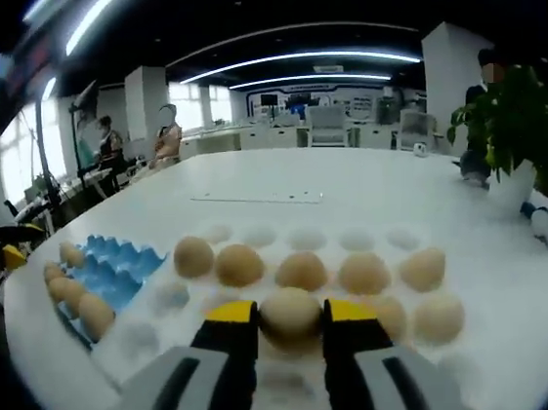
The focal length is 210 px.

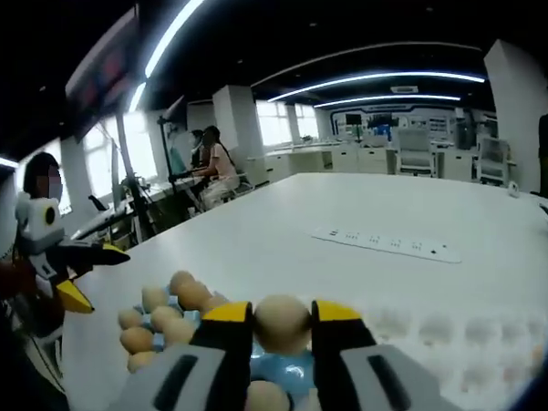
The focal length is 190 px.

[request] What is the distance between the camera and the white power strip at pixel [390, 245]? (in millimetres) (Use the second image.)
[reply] 285 millimetres
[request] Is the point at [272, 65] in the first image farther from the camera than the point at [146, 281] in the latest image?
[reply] yes
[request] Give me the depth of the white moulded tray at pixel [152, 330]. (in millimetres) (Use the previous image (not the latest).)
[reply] 115 millimetres
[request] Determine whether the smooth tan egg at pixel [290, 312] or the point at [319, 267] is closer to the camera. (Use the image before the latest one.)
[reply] the smooth tan egg at pixel [290, 312]
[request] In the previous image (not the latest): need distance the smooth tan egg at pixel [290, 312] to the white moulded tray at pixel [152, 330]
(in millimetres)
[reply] 113 millimetres
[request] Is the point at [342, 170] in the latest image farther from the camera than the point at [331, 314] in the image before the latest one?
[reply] yes
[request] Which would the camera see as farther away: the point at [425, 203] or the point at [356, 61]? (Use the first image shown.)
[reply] the point at [356, 61]
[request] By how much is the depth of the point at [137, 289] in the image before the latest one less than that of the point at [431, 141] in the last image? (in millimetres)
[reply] 1363 millimetres
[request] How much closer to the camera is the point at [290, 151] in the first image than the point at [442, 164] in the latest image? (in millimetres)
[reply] 735 millimetres
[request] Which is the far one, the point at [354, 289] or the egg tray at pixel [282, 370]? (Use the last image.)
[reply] the point at [354, 289]
